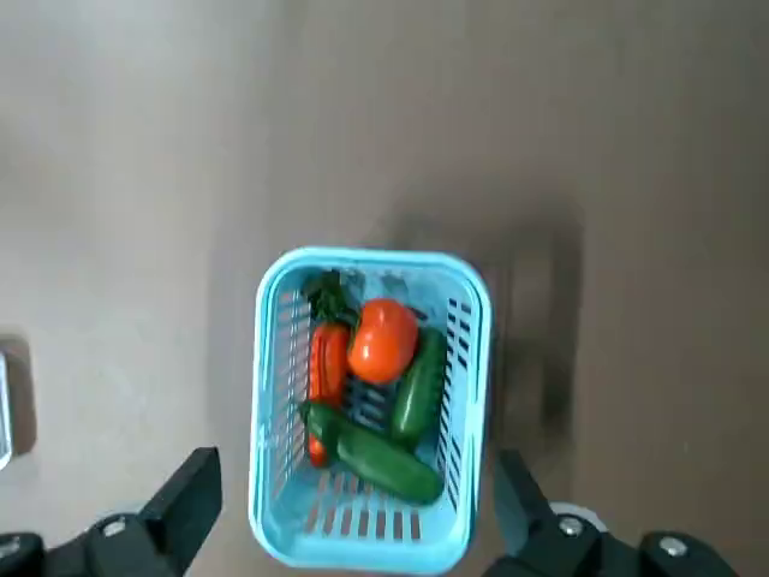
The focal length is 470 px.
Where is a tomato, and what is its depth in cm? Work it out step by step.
Position in the image: (381, 341)
Edge pixels: (371, 382), (398, 302)
Apparent span = √((398 - 371)² + (382 - 302)²) = 84 px
Real span ≈ 8.6 cm
Distance = focal length · real span / apparent span = 470 · 8.6 / 84 = 48.1 cm
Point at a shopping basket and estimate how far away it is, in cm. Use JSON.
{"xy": [280, 481], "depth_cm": 45.0}
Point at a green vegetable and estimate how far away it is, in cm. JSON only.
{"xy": [387, 460], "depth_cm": 47.4}
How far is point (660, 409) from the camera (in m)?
0.543
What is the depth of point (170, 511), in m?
0.107
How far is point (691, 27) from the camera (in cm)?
51.5
